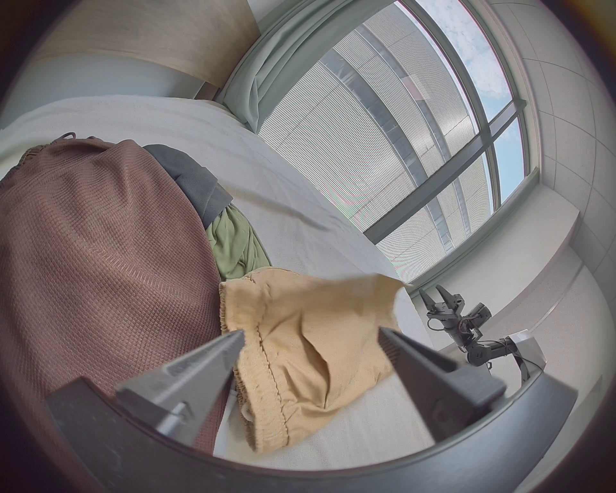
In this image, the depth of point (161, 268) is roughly 10.2 centimeters.
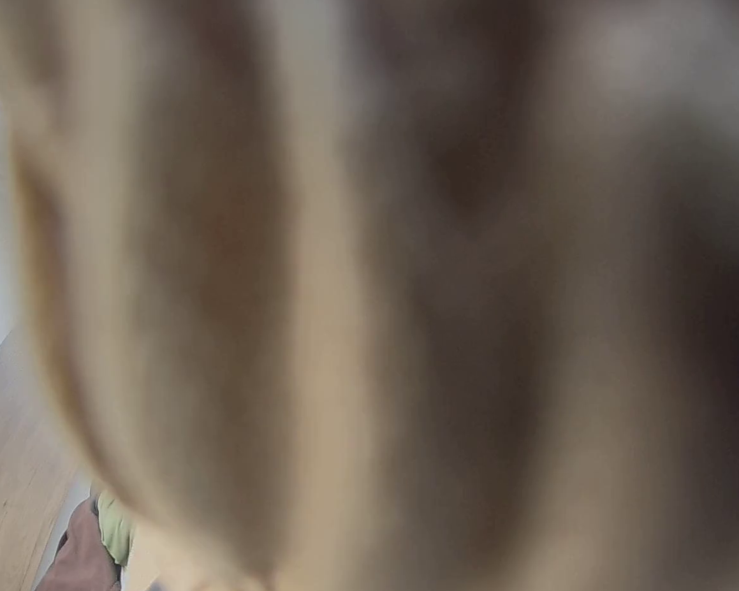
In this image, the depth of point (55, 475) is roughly 51.3 centimeters.
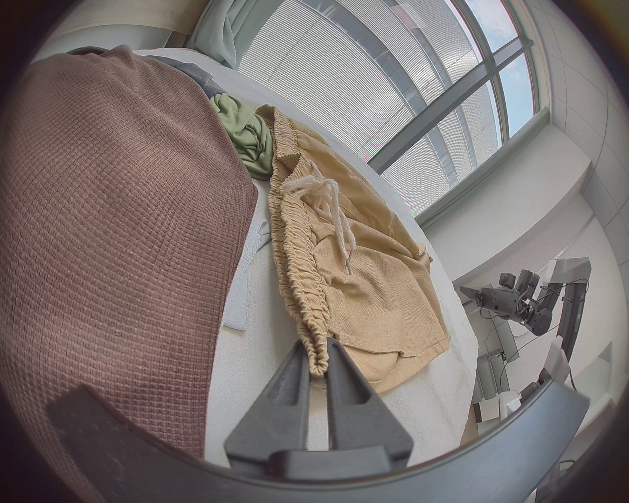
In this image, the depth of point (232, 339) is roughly 7.8 centimeters.
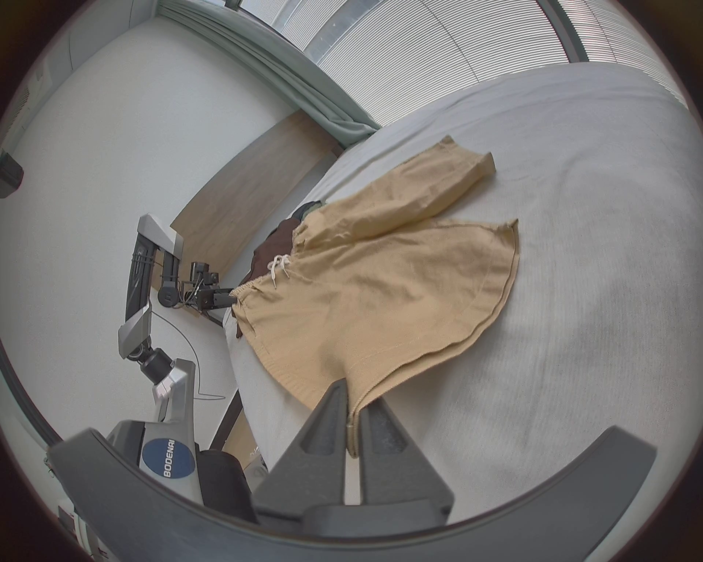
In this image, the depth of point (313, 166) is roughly 115.6 centimeters.
